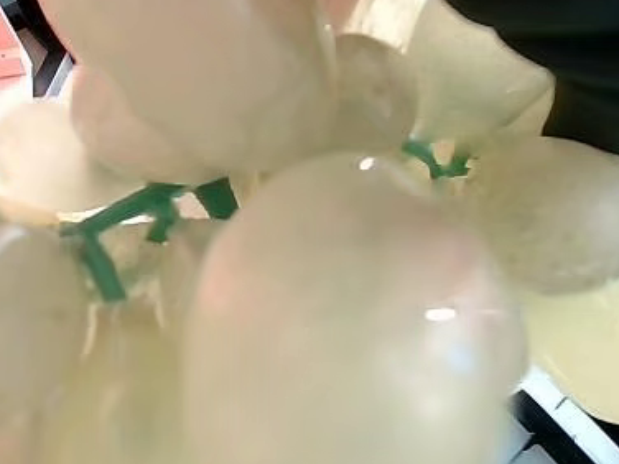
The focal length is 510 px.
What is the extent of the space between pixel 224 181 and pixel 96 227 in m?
0.021

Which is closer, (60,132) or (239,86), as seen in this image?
(239,86)

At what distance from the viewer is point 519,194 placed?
0.238 feet

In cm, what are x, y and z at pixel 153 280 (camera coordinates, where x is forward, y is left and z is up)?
(7.4, 2.3, -0.7)

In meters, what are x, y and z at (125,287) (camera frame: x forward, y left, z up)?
(0.075, 0.027, -0.008)

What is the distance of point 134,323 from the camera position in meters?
0.073

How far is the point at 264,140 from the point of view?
6.4cm

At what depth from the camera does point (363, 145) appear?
7.2cm

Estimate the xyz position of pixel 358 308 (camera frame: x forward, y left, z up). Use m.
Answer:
(0.061, -0.006, -0.009)

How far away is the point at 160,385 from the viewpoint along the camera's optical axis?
70 mm

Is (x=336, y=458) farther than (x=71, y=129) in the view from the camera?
No

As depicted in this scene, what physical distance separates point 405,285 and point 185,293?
0.102 ft

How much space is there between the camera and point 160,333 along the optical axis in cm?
7.2

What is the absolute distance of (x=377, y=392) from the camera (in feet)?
0.191

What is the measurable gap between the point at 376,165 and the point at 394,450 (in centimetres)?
3.5

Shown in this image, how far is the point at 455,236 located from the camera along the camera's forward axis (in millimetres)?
67

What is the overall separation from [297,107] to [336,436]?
39 mm

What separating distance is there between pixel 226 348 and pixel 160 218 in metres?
0.024

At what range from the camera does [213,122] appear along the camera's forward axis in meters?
0.063

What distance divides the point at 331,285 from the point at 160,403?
0.029m
